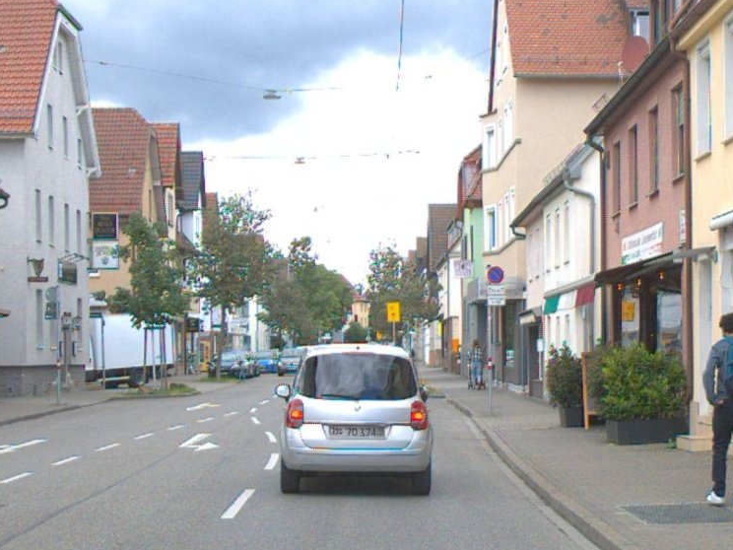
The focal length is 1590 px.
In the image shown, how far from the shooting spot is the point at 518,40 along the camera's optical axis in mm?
53747

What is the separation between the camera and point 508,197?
5624 cm

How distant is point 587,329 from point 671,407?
1234 centimetres

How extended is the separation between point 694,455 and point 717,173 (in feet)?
12.0

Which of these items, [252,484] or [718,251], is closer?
[252,484]

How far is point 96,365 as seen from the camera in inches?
2602

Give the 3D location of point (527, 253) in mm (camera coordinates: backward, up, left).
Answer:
(-48858, 631, -4968)

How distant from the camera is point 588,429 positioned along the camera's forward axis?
28838mm

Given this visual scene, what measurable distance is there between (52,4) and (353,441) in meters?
42.1

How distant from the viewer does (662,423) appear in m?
23.8

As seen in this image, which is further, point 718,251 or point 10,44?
point 10,44

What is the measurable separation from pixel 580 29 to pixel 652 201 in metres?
28.0

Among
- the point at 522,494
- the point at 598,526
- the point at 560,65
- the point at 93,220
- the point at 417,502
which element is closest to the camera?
the point at 598,526

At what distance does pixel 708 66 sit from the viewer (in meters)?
22.7

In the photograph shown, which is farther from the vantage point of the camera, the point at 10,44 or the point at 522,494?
the point at 10,44

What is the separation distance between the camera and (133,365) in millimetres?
67480

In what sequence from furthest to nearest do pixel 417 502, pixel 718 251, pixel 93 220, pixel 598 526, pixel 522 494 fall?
pixel 93 220 > pixel 718 251 > pixel 522 494 > pixel 417 502 > pixel 598 526

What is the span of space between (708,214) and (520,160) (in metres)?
30.6

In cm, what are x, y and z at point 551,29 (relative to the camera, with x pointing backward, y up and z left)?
(-5404, 792, -624)

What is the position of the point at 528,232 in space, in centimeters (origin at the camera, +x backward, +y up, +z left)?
(-4879, 124, -498)

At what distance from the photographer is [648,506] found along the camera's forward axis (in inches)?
592

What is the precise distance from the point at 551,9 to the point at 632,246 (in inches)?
1066

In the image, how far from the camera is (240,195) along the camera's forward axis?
7959 centimetres
